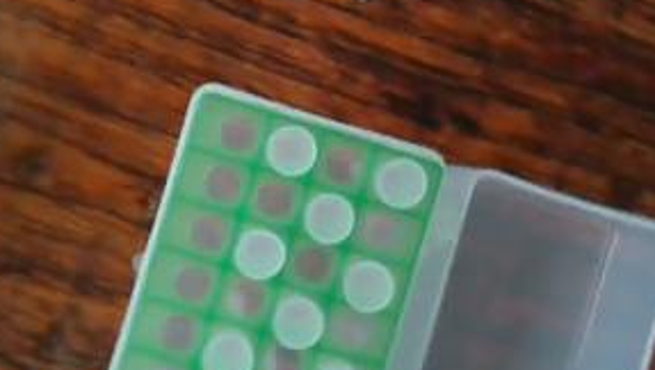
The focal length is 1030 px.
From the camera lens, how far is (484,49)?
0.455 meters

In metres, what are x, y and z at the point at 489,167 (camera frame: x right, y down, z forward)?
(0.071, -0.008, 0.456)

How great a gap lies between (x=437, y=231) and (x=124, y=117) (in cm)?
18.3

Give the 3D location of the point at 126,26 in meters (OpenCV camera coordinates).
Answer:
(-0.088, -0.069, 0.445)

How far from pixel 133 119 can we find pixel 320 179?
0.522ft

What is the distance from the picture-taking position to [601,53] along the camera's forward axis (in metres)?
0.458

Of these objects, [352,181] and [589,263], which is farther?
[589,263]

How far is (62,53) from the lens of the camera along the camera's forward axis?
444 mm

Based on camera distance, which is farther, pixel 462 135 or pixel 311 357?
pixel 462 135

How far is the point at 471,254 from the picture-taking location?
1.487ft

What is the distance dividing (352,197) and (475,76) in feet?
0.532

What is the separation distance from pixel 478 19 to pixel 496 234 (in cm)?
9.5

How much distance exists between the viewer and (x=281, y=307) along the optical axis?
311 mm

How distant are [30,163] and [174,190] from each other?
0.491 ft

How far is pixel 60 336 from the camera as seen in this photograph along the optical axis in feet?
1.465

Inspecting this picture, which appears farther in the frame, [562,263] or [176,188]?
[562,263]

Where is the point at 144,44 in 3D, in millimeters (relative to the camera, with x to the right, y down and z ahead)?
(-80, -61, 446)

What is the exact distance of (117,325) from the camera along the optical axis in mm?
447

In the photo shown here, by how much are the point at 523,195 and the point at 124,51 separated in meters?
0.186

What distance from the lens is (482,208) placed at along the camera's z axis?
45.4cm

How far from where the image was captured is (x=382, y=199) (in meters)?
0.312
